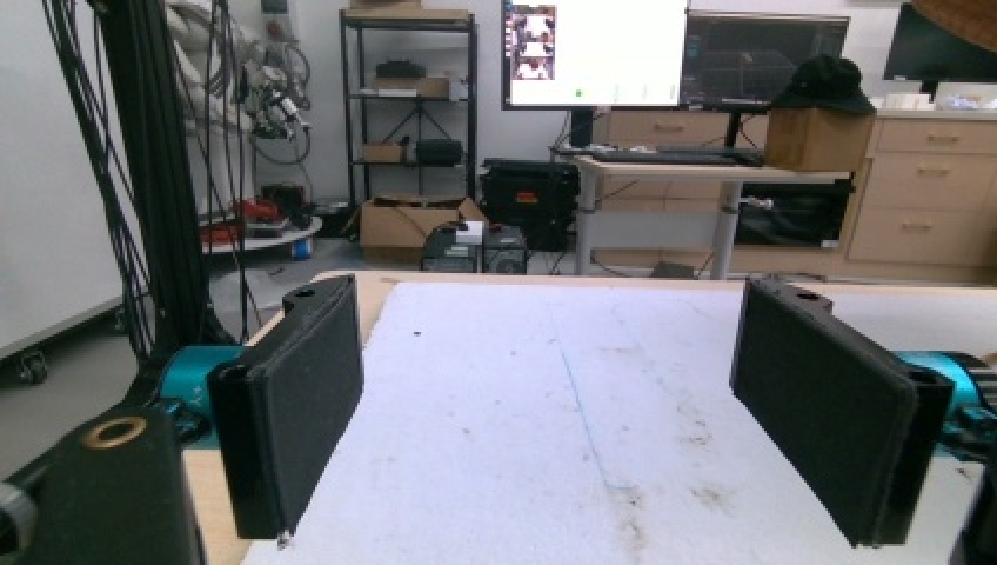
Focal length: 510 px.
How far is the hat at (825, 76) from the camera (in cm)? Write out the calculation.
True span ≈ 15.8 cm
Opposite edges: (823, 106), (827, 54)
Span in pixels = √((827 − 823)² + (106 − 54)²) = 52 px
Distance = focal length × true span ÷ span in pixels = 510 × 15.8 ÷ 52 = 155.0 cm
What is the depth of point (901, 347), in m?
0.366
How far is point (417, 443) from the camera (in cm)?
24.5
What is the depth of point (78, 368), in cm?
157.2
